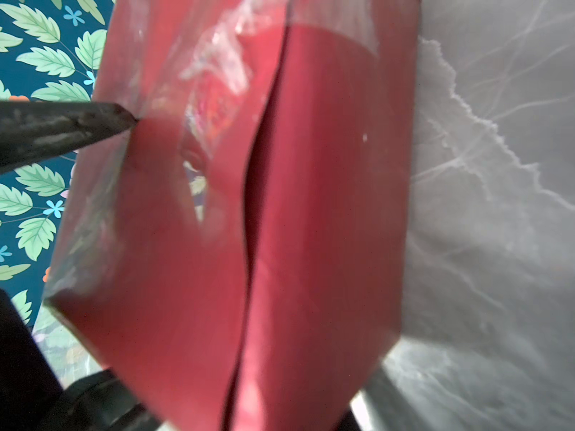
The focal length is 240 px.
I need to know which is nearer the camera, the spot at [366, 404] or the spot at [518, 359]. spot at [518, 359]
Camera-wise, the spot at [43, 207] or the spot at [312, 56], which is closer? spot at [312, 56]
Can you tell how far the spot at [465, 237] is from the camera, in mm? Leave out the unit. 78
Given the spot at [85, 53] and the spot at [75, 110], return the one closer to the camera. spot at [75, 110]
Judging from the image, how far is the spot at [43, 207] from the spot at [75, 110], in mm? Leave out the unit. 603
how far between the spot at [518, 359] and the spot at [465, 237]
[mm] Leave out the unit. 36
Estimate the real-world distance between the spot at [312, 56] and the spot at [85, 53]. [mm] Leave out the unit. 676
